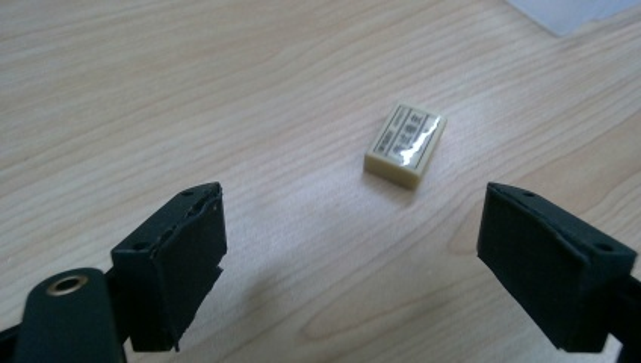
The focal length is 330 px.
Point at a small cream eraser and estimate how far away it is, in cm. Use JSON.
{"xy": [405, 142], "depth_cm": 12.8}
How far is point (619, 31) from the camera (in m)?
0.176
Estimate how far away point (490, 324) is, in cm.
10.7
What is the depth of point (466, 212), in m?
0.127
